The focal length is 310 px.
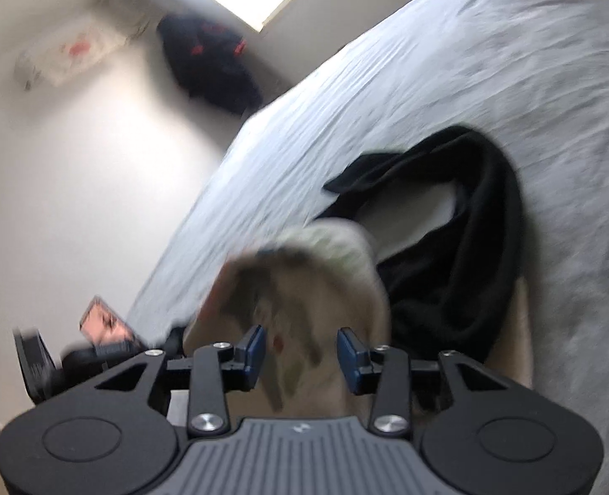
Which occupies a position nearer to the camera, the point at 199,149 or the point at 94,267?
the point at 94,267

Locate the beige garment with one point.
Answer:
(318,281)

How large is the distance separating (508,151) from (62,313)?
1.904 meters

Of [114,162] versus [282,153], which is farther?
[114,162]

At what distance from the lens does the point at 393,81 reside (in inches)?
19.60

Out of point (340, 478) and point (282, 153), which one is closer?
point (340, 478)

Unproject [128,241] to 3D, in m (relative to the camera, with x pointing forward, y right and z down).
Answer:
(1.682, -1.062, -0.041)

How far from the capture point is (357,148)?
43.6cm

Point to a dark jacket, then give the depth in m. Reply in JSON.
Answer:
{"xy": [209, 63], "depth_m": 1.982}

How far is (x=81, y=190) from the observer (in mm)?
1530

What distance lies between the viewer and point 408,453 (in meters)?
0.046

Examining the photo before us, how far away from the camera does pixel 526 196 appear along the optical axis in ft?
0.583

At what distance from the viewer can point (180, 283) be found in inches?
29.63

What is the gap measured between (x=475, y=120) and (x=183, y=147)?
2.198 metres

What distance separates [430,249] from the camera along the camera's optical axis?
0.217 meters

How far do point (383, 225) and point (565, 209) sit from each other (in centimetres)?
16.7

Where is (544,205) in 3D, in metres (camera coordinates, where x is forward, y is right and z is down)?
(0.161, 0.160, -0.029)

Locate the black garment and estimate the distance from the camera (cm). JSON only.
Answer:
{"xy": [465, 273], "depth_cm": 17.6}

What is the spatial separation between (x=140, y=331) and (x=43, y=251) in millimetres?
1093

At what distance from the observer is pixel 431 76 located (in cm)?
39.3
